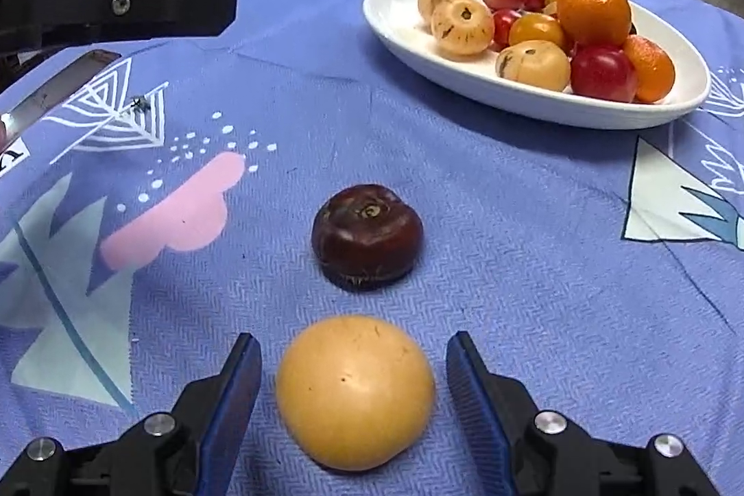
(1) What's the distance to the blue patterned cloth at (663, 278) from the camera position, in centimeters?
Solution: Depth: 14.4 cm.
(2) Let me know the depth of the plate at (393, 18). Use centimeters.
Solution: The depth is 28.2 cm.
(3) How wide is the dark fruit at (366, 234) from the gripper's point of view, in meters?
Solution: 0.041 m or so.
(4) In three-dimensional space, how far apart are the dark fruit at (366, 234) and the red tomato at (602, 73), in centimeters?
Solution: It's about 15.9 cm.
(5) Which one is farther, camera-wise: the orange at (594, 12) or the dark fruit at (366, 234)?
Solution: I'd go with the orange.
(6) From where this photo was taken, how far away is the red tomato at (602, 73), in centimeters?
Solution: Somewhere near 18.6 cm.
